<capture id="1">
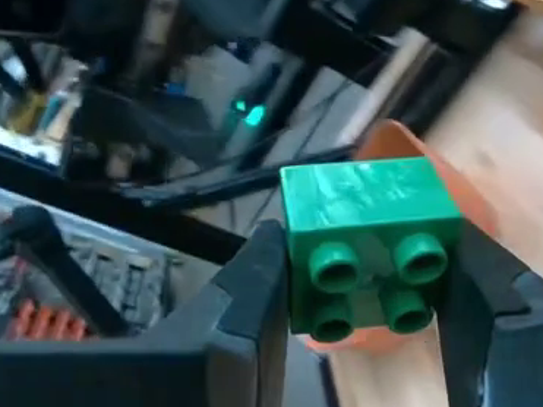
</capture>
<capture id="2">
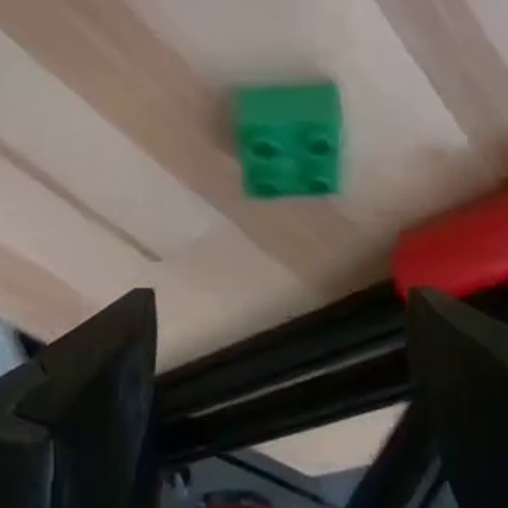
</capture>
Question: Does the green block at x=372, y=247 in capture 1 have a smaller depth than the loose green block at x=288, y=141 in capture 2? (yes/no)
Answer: yes

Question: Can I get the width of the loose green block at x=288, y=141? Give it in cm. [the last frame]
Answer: 3.3cm

